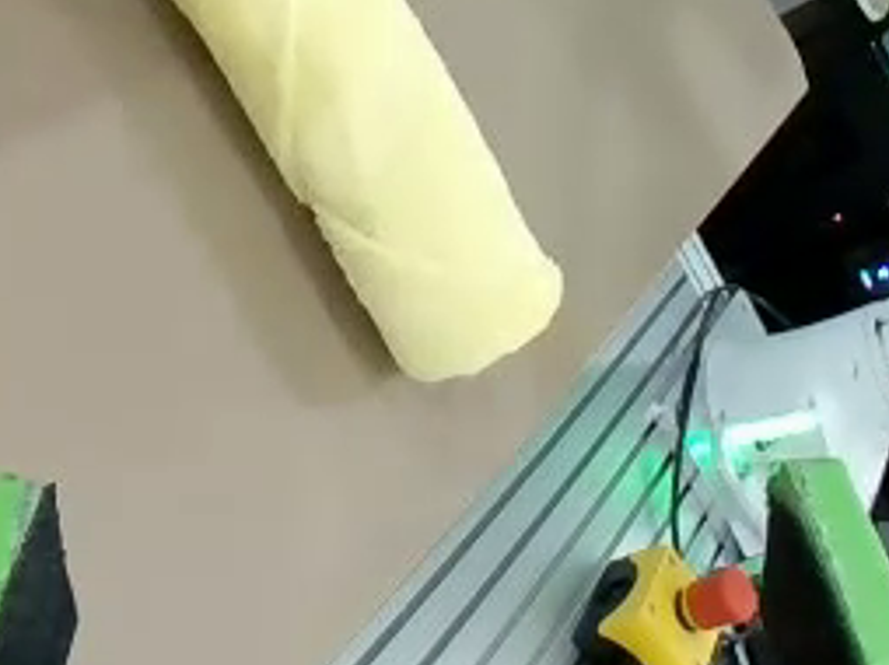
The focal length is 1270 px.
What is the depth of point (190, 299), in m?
0.458
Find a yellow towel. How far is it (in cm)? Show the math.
Pixel: (337, 75)
Endpoints: (273, 162), (440, 60)
Size in pixels = √((440 - 273)² + (162 - 60)²) = 196 px
Real size ≈ 7.8 cm
Distance = focal length × real size / size in pixels = 1270 × 7.8 / 196 = 50.5 cm
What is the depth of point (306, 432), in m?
0.476
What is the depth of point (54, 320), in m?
0.410
